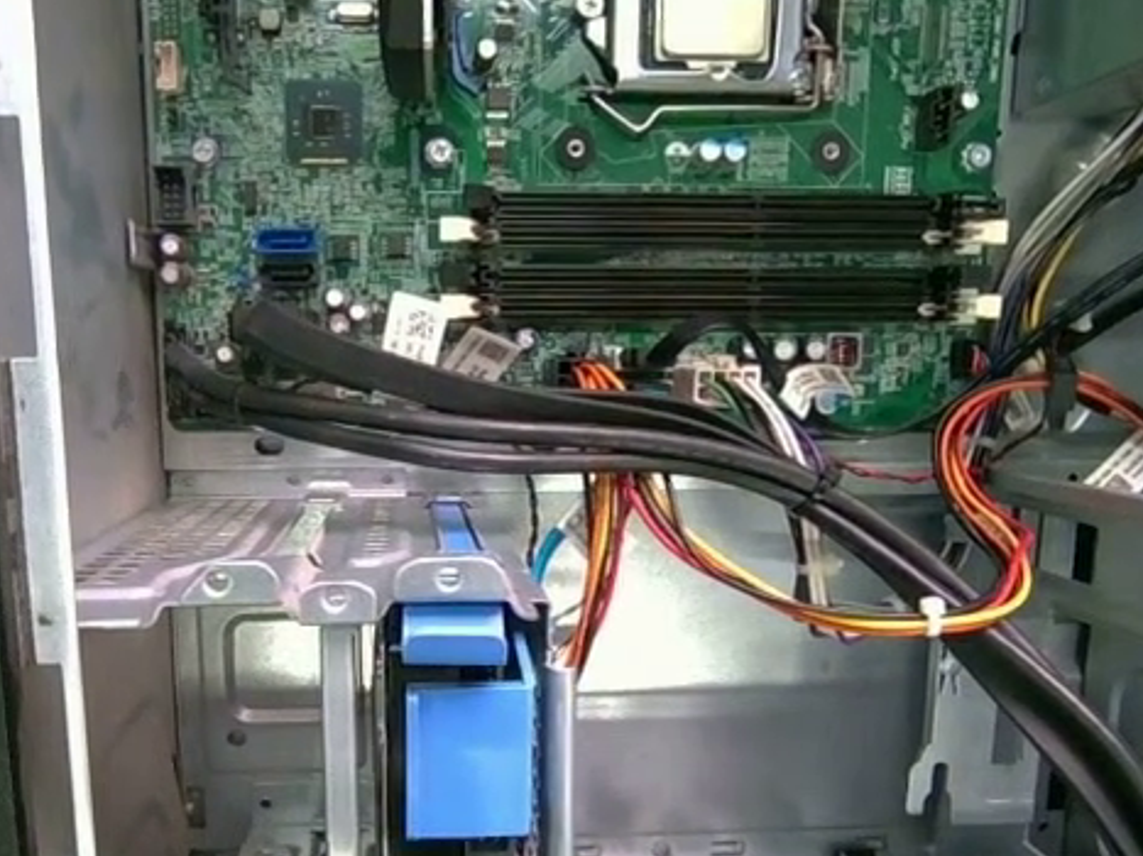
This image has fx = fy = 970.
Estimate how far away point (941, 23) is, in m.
0.278
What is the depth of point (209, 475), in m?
0.299
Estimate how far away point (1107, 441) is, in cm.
26.7
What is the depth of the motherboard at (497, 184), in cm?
28.2
